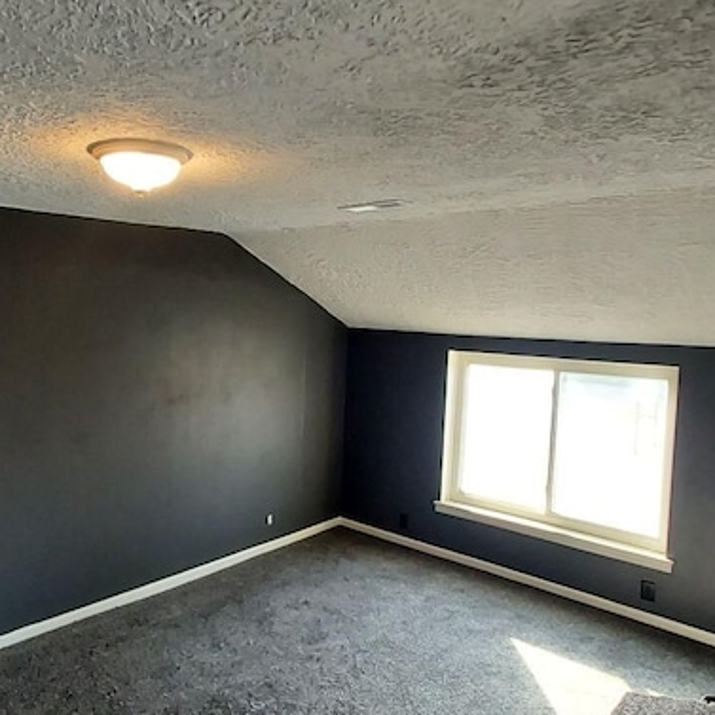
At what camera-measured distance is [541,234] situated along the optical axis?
132 inches

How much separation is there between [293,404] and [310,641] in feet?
5.93

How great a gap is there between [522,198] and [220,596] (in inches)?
116

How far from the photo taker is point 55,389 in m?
3.46

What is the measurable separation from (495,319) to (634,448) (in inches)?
46.3

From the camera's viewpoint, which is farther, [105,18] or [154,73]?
[154,73]

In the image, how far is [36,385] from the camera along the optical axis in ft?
11.0

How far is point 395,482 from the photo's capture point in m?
5.42

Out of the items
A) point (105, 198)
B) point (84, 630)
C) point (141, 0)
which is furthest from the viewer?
point (84, 630)

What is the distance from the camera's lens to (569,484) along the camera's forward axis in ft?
15.8

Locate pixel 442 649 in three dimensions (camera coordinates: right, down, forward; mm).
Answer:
(439, 1582, 3819)

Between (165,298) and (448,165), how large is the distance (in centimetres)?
229

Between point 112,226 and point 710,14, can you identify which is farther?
point 112,226

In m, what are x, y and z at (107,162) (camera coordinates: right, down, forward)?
(-0.78, -0.61, 1.96)

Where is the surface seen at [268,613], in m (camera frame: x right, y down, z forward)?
(-0.55, 1.52, 4.02)

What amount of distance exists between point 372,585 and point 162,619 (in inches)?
56.8

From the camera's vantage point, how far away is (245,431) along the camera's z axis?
184 inches

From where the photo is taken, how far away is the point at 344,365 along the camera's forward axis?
5.57 meters

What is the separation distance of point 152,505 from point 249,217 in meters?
1.90

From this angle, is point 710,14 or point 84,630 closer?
point 710,14

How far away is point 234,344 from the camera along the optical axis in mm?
4505

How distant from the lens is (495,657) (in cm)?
380

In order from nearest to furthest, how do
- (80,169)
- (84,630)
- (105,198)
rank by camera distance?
(80,169), (105,198), (84,630)
